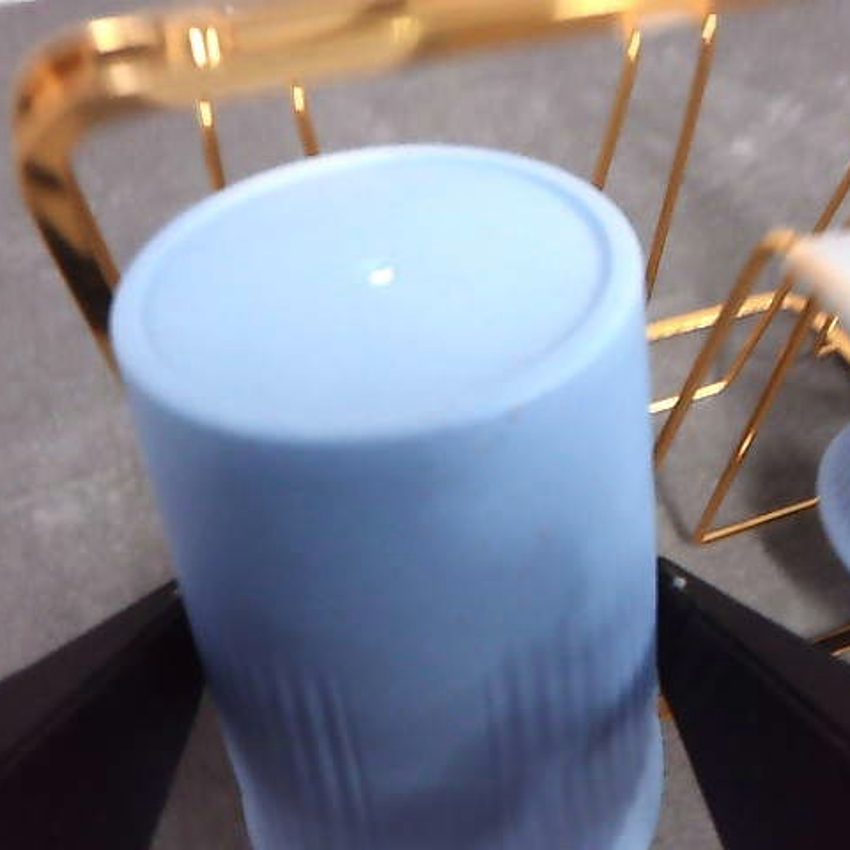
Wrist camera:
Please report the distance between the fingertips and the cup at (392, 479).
~0.065 metres

